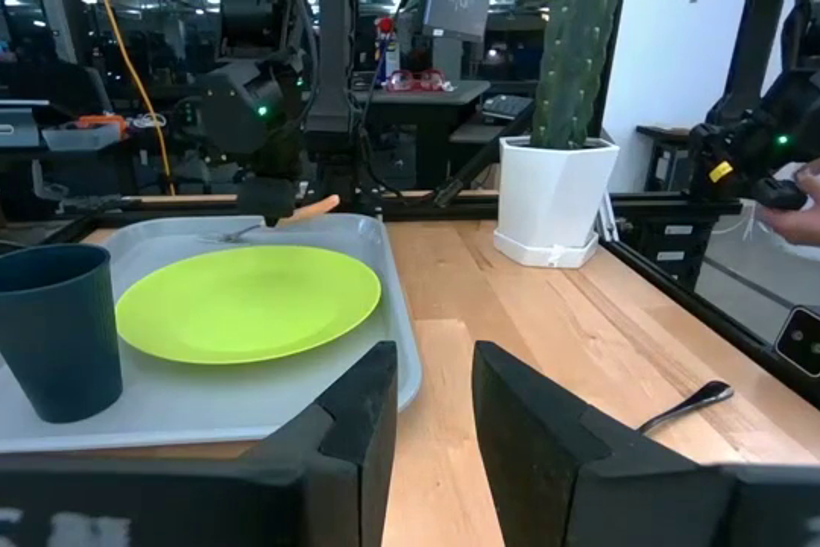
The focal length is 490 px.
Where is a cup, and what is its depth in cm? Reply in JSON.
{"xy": [66, 312], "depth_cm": 30.1}
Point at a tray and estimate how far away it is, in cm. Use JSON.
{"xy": [187, 403], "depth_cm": 35.4}
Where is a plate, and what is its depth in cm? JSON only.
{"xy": [243, 304], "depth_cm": 48.9}
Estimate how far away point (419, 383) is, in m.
0.340
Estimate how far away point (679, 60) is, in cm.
228.6
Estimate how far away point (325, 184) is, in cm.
72.1
